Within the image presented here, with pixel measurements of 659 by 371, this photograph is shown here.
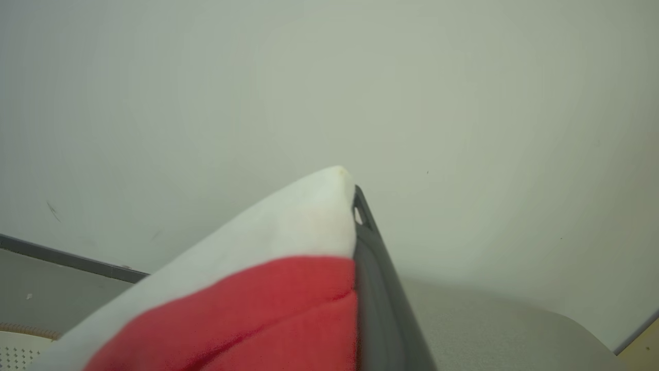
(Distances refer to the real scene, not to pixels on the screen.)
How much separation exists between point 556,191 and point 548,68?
280 millimetres

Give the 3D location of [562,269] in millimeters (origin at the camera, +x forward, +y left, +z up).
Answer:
(679, -633, -228)

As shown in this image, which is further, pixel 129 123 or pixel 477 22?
pixel 129 123

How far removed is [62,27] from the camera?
1.461ft

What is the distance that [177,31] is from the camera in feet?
1.480

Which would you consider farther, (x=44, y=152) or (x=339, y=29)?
(x=44, y=152)

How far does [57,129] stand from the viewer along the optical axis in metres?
0.527

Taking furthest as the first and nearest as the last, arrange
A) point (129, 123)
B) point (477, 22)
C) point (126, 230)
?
point (126, 230) → point (129, 123) → point (477, 22)

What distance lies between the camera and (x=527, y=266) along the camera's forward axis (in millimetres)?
675

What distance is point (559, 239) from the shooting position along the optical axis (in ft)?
2.092

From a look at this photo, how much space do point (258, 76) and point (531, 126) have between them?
55.5 centimetres

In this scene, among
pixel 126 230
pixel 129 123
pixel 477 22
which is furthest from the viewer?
pixel 126 230

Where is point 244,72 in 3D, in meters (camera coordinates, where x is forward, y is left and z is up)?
(0.482, 0.162, 0.214)

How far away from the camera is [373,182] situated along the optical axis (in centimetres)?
57.7

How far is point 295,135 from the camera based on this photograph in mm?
534

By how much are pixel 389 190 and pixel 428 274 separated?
0.275 m

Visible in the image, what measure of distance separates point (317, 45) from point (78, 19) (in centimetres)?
44.5

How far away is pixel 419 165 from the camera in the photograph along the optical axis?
557 mm

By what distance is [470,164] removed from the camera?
554 millimetres

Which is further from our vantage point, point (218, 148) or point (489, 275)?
point (489, 275)

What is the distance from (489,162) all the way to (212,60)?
0.598 meters

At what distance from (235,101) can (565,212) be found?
79.0cm

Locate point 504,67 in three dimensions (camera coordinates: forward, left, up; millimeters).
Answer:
(472, -326, 221)
